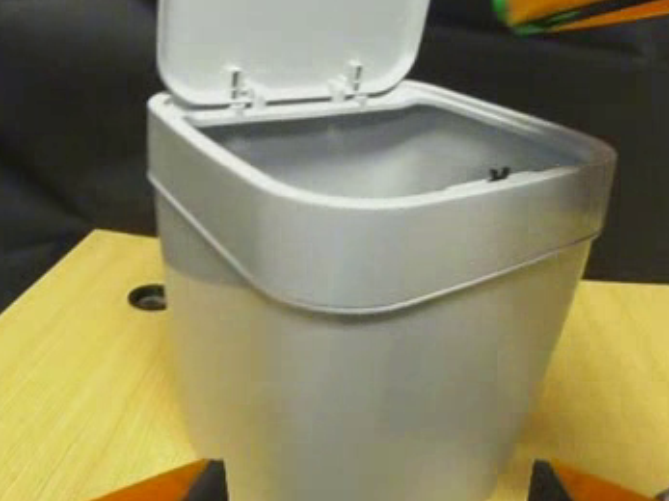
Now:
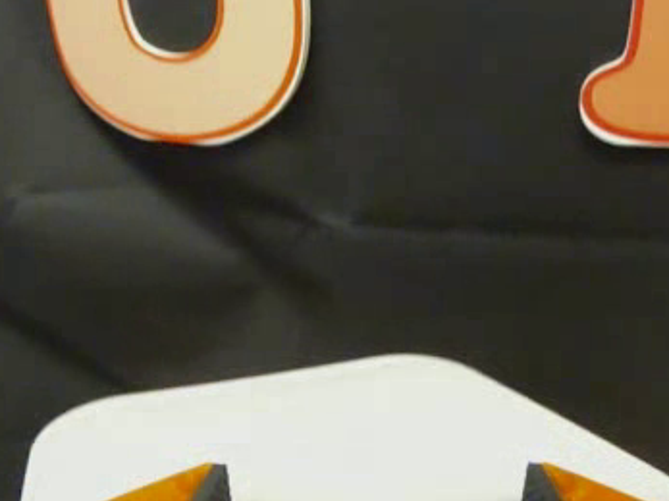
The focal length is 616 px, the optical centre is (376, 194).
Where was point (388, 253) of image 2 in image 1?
hidden
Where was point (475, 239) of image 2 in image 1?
hidden
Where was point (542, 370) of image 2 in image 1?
hidden
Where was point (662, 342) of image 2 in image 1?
hidden
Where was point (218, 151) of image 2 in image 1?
out of view
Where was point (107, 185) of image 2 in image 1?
out of view
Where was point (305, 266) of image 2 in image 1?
hidden
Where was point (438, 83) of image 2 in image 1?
out of view
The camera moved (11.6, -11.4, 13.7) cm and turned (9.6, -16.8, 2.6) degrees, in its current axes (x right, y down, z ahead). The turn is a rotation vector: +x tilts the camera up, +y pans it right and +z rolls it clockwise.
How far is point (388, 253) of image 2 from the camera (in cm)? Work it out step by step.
Same point in image 1: hidden, so can't triangulate
Depth ~ 45.1 cm
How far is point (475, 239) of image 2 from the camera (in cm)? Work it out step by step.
Same point in image 1: hidden, so can't triangulate
Depth ~ 42.6 cm
